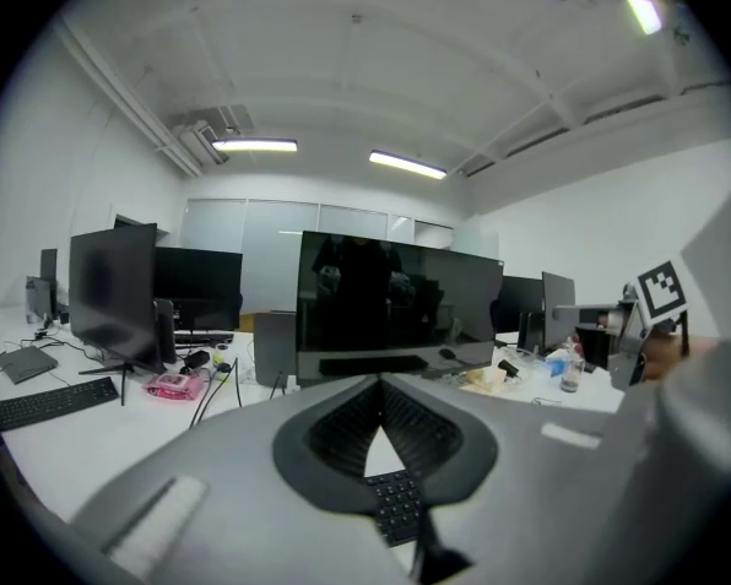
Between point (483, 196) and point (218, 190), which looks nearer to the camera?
point (218, 190)

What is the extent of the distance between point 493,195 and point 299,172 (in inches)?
132.80

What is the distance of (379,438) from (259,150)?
388.9 cm

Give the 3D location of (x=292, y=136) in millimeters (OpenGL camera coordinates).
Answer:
(-1289, 2679, -2492)

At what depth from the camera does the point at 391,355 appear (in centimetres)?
45.5

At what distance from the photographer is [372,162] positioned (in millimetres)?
2847

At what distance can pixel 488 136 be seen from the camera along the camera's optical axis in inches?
80.72

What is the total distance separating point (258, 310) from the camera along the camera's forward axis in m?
2.60

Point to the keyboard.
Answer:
[400,508]

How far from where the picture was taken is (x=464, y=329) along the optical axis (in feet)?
1.63

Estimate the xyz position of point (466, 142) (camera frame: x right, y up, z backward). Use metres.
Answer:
(1.551, 2.317, -2.131)

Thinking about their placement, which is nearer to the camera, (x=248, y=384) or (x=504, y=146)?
(x=248, y=384)

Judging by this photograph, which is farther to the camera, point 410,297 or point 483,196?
point 483,196

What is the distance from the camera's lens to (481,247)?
8.286 feet

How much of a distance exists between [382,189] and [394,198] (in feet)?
0.86

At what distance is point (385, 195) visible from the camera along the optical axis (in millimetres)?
2953

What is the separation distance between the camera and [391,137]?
2.54 metres

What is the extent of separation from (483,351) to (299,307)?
0.57m
